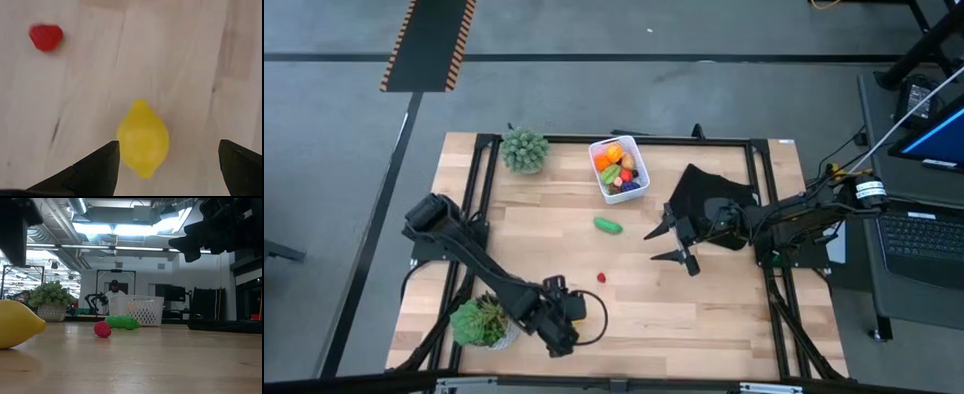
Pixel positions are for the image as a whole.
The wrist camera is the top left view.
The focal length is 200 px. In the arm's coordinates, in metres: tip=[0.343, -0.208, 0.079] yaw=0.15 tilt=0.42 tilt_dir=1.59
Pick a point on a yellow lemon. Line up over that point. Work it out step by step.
Yellow lemon: at (143, 140)
Where the gripper would land: (156, 143)
Gap right in the image ≈ -0.010 m
Gap up in the image ≈ 0.003 m
Image right, in the arm's axes = (cos(yaw), sin(yaw)) = (cos(0.15), sin(0.15)) = (0.989, 0.149)
Image up, in the arm's axes = (-sin(yaw), cos(yaw)) = (-0.149, 0.989)
Move = gap right × image right + gap up × image up = -0.010 × (0.989, 0.149) + 0.003 × (-0.149, 0.989) = (-0.010, 0.001) m
Target = tip + move = (0.343, -0.208) + (-0.010, 0.001) = (0.333, -0.207) m
Distance to move = √((-0.010)² + 0.001²) = 0.010 m
Already lined up (within 0.02 m)? 0.010 < 0.02, so yes
